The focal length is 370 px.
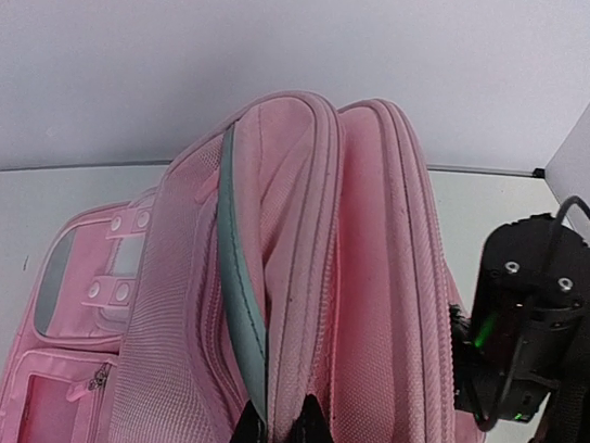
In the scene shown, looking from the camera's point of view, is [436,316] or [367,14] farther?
[367,14]

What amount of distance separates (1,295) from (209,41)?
1.464 feet

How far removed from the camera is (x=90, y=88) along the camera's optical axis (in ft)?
1.492

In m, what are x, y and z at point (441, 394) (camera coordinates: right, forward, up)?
(0.037, 0.080, -0.043)

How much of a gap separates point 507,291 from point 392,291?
0.061m

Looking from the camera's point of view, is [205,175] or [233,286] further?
[205,175]

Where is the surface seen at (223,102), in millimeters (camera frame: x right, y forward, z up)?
(-103, 516, 174)

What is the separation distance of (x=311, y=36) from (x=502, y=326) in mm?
432

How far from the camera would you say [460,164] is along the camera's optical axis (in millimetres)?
682

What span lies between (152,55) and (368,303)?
1.532 feet

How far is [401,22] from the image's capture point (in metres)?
0.438

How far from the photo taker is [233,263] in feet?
0.342

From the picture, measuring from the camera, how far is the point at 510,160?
0.686m

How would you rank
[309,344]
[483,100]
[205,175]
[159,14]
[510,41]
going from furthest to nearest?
[483,100], [510,41], [159,14], [205,175], [309,344]

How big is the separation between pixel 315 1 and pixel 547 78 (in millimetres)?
440

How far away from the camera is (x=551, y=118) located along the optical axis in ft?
1.970

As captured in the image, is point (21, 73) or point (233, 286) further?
point (21, 73)

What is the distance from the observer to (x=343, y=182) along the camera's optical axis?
4.87 inches

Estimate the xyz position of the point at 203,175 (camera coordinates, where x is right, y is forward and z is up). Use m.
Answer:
(-0.053, 0.210, 0.027)

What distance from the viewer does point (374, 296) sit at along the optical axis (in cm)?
10.0

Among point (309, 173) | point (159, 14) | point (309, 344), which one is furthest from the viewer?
point (159, 14)

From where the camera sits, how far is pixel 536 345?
4.85 inches

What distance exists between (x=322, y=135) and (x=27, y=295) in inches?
18.42
